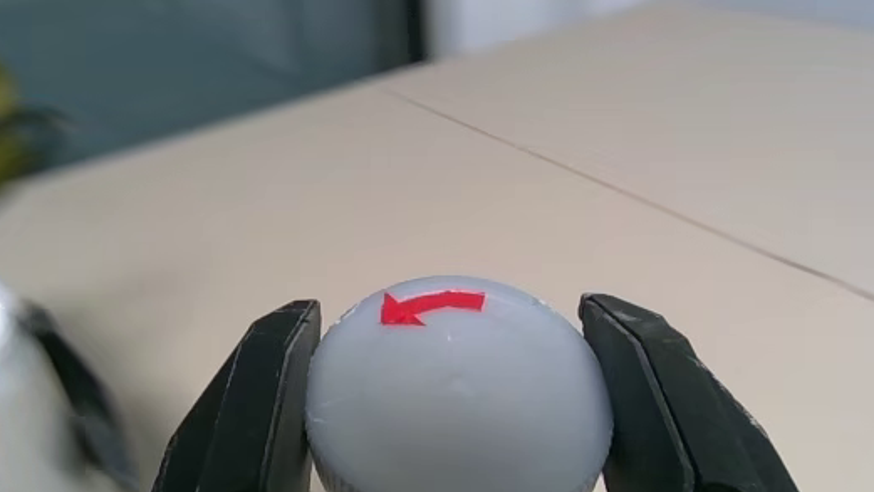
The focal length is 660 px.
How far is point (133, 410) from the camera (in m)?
0.389
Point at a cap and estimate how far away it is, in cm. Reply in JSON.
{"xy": [458, 407], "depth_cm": 10.2}
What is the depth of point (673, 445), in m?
0.086
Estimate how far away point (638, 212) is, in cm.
51.8
